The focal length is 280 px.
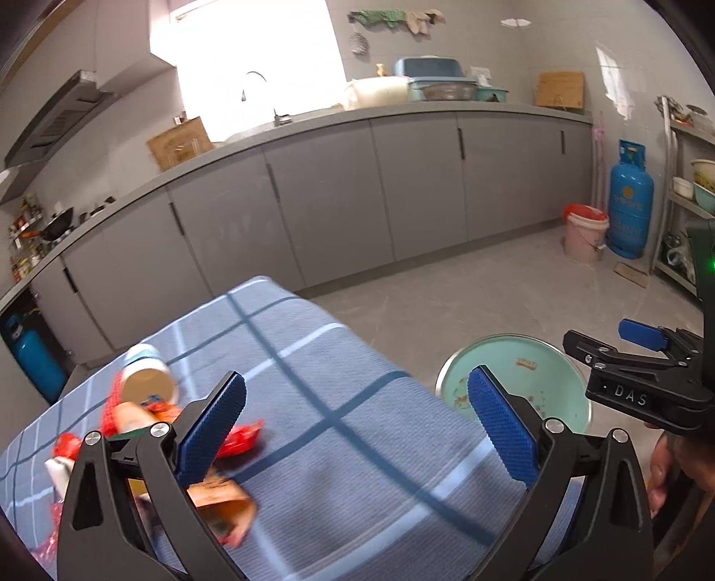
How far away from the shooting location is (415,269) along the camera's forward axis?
1.316 metres

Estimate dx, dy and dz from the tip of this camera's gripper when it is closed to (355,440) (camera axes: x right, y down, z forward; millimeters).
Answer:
(2, 76, 57)

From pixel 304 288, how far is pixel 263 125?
3.039ft

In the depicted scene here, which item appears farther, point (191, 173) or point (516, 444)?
point (191, 173)

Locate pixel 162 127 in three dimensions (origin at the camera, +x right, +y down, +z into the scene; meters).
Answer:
(-1.116, -0.970, 1.098)

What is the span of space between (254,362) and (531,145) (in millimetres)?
1583

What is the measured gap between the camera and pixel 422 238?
1.241 m

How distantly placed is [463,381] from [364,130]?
0.953 m

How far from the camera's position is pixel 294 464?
179mm

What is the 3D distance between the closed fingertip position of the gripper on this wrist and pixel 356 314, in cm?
100.4

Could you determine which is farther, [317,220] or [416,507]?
[317,220]

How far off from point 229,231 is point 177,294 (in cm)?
40.6

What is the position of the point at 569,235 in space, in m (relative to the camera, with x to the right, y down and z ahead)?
(1.095, -0.296, 1.071)

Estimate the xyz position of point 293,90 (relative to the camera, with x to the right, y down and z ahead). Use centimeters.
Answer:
(-34.0, -113.8, 121.2)

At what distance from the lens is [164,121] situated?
108.3 centimetres

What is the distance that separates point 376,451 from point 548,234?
1722 millimetres

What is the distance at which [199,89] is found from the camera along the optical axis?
3.467ft

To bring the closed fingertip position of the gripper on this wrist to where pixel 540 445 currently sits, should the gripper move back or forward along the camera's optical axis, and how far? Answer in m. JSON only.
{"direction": "back", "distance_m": 0.073}

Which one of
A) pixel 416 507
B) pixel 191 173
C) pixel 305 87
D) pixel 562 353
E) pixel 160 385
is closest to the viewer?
pixel 416 507

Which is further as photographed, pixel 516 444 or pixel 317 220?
pixel 317 220

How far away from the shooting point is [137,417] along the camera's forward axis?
17.4cm

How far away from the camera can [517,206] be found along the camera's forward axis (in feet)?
4.142

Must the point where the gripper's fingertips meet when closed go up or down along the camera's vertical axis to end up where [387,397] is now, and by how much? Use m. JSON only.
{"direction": "down", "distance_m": 0.051}

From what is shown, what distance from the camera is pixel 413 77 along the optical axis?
102.3cm

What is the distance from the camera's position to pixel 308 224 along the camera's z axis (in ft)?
3.567

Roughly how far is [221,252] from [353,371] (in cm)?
100.9

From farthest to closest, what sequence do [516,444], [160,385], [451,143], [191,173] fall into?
1. [451,143]
2. [191,173]
3. [160,385]
4. [516,444]
